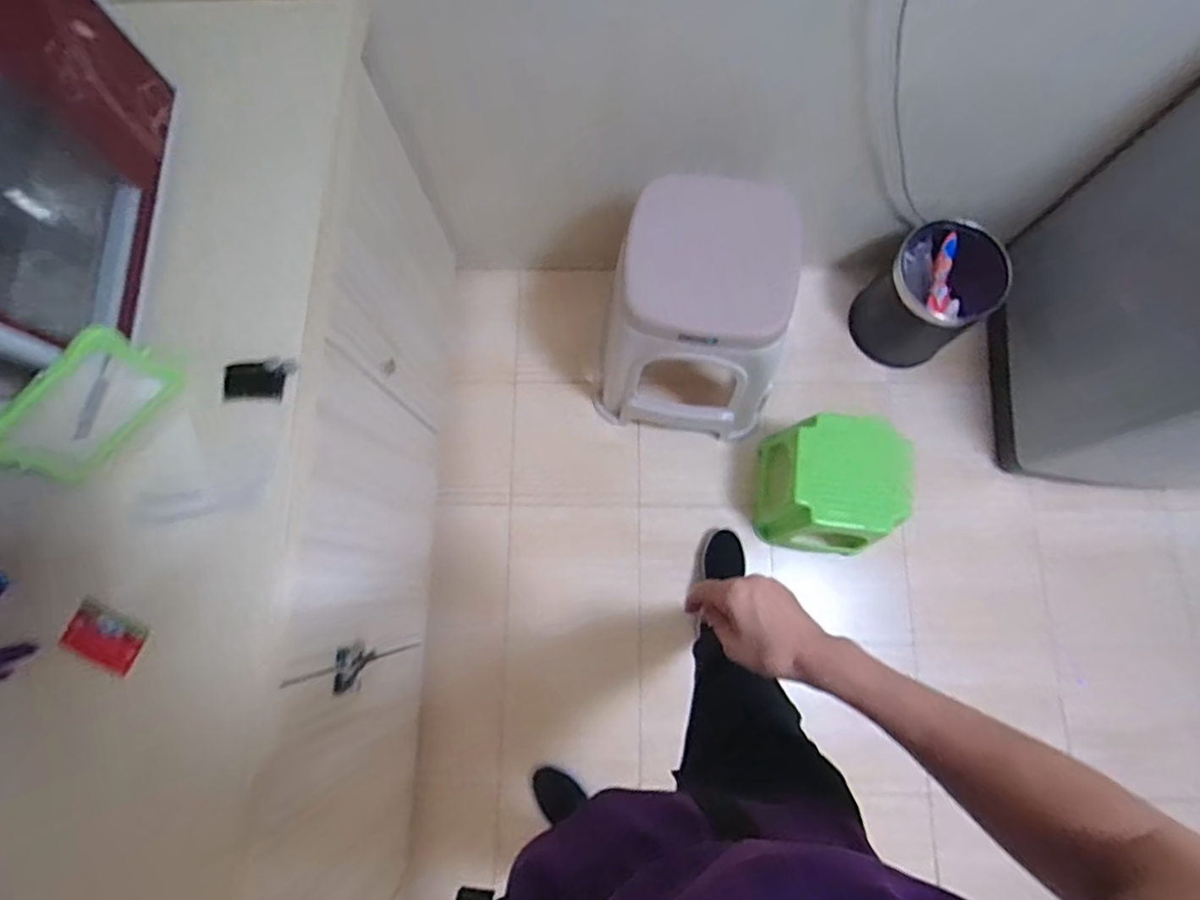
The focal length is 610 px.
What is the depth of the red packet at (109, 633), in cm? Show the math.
Edge pixels: (70, 618), (139, 654)
Physical size: about 8.0 cm
Size in pixels = sqrt((139 - 70)^2 + (654 - 618)^2) = 78 px
Depth = focal length * physical size / size in pixels = 610 * 8.0 / 78 = 62.6 cm
